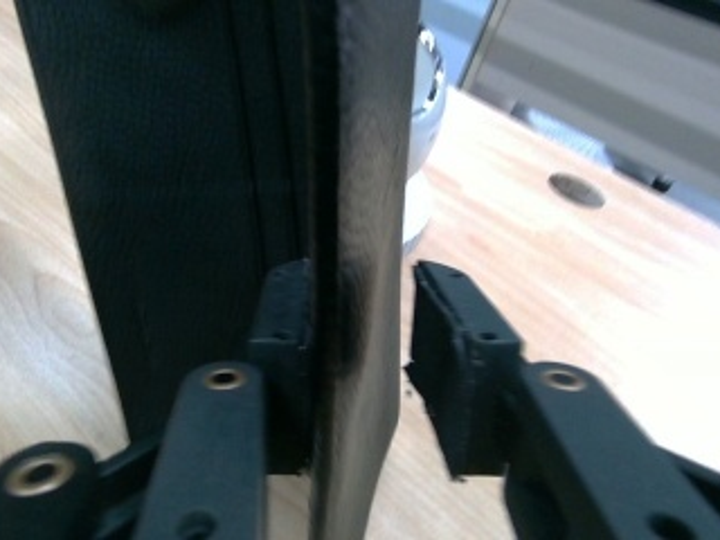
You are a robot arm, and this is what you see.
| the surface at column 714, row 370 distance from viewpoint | 12in. |
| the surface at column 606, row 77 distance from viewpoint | 44in. |
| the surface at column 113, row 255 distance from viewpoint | 4in. |
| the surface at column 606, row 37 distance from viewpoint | 42in. |
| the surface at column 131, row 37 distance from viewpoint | 4in. |
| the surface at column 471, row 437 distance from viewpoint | 3in. |
